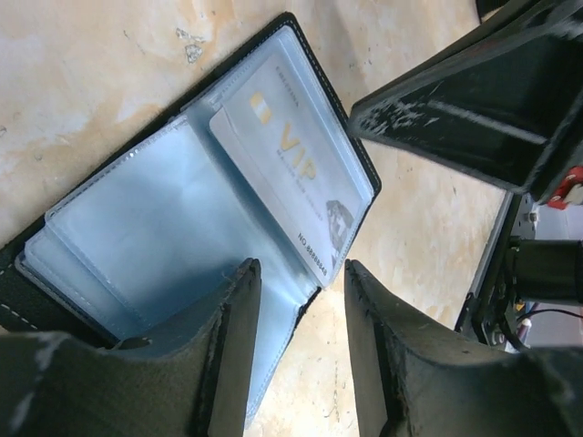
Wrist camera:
Prompt: Measure the surface at (571, 197) to the surface at (446, 228), straight line. I need it in centimeters. Reply in plain English.
Response: Estimated: 15.6cm.

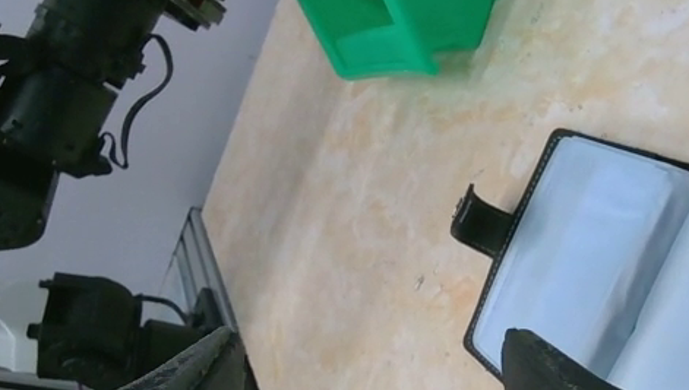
Prompt: Measure the surface at (524, 250) to the surface at (250, 91), straight line. I need it in centimeters. Reply in plain English.
Response: Estimated: 56.4cm.

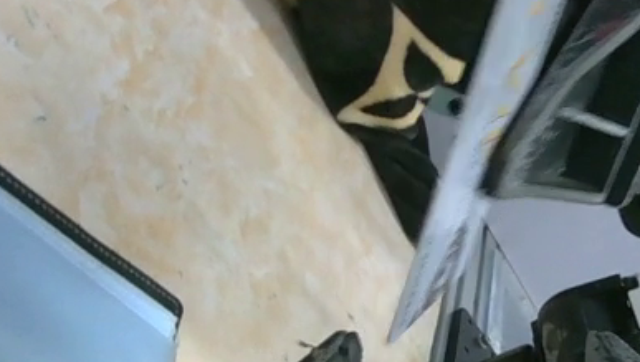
Prompt: Measure the surface at (392, 199) to the surface at (320, 45), straight line. I need it in centimeters. Reply in plain English.
Response: Estimated: 13.5cm.

